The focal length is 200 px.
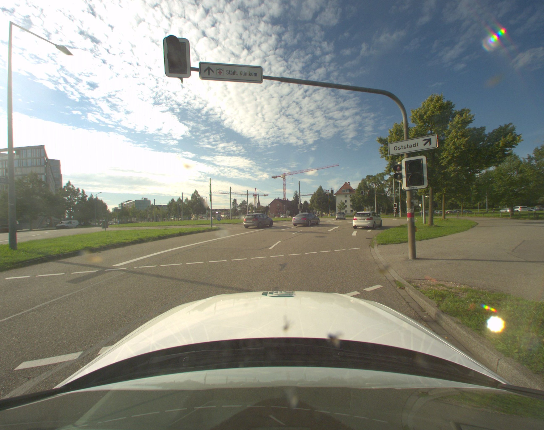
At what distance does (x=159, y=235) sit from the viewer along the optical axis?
1340 cm

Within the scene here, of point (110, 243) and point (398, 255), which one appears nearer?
point (398, 255)

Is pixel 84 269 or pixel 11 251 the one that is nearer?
pixel 84 269

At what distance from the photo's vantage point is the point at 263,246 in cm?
934

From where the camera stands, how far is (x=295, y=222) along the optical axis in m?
21.8

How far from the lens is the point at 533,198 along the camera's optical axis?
86.8ft

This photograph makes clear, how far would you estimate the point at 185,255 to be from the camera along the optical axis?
7.61 meters

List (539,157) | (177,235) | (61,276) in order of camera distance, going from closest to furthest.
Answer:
(61,276) < (177,235) < (539,157)

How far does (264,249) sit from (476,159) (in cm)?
1450

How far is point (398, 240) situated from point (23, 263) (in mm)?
14300

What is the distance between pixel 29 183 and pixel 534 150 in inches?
3450

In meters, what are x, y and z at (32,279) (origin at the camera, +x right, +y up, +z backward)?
(-5.92, -1.58, -4.94)

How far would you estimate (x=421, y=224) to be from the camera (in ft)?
63.4

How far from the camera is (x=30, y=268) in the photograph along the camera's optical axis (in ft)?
19.9

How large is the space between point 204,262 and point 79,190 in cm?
7280

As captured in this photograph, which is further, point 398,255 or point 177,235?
point 177,235

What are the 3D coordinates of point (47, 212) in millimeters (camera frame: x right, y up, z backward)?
(-53064, 351, -47211)

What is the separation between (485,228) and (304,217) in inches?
531

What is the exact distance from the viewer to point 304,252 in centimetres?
803

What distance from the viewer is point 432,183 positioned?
581 inches

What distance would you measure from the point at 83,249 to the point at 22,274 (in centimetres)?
343

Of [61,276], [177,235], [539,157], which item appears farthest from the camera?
[539,157]

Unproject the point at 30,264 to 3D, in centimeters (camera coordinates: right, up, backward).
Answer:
(-782, -161, -651)
